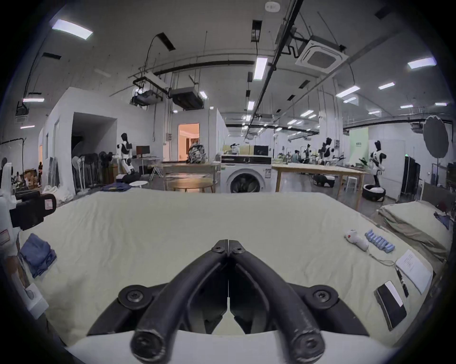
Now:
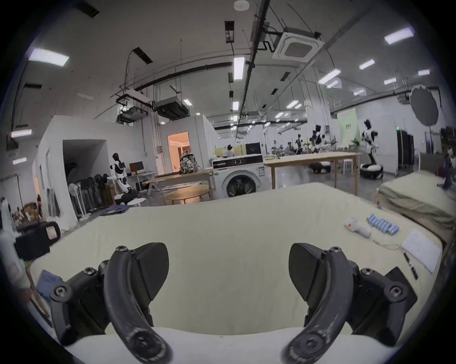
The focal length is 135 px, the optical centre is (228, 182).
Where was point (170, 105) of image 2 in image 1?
[186, 94]
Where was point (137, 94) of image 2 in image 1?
[155, 78]
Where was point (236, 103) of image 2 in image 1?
[252, 103]
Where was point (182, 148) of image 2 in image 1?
[190, 139]
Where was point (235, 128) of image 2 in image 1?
[246, 128]
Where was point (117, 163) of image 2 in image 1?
[124, 143]
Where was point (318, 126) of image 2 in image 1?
[328, 139]
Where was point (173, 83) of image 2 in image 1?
[192, 73]
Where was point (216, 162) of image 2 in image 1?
[224, 157]
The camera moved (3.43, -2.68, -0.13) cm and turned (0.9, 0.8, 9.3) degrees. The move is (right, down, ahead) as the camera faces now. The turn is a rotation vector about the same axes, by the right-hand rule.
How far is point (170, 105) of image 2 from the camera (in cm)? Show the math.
Same point in image 1: (186, 94)
Lens distortion: too large to triangulate
Estimated depth ≈ 456.0 cm
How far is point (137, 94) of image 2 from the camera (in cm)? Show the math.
Same point in image 1: (155, 78)
Lens distortion: too large to triangulate
Estimated depth ≈ 308.0 cm
